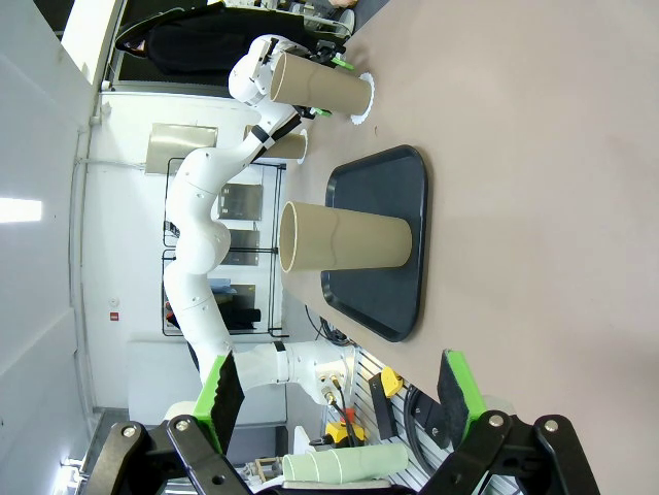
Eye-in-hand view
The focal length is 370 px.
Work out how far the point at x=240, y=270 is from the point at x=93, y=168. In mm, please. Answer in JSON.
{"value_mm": 2155}
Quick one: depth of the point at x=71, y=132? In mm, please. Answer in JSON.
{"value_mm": 3070}
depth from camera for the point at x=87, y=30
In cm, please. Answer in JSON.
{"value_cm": 300.4}
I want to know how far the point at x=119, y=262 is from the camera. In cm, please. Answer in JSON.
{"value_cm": 379.9}
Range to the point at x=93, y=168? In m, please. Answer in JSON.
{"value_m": 3.644}
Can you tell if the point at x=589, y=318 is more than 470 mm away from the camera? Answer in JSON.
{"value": false}
